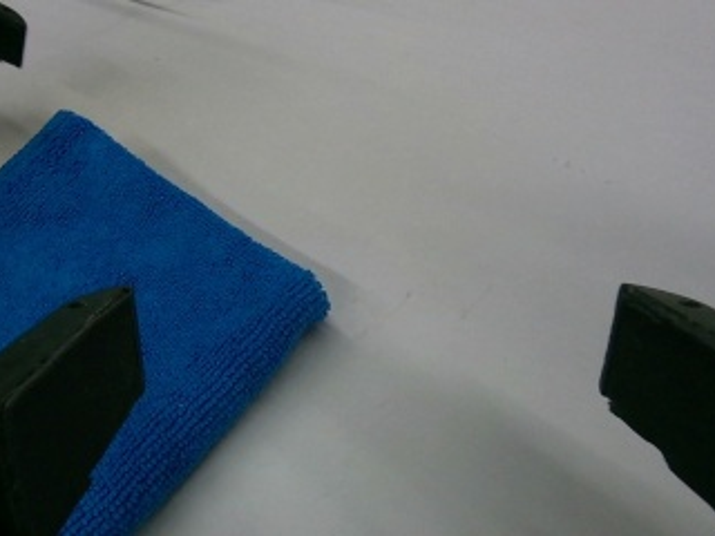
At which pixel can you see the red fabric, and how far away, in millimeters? The camera can't see the red fabric from here.
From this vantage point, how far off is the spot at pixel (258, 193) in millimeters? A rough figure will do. 199 millimeters.
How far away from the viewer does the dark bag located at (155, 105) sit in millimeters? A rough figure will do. I can't find the dark bag in this picture.
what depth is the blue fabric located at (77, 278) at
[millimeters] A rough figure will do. 171 millimeters.
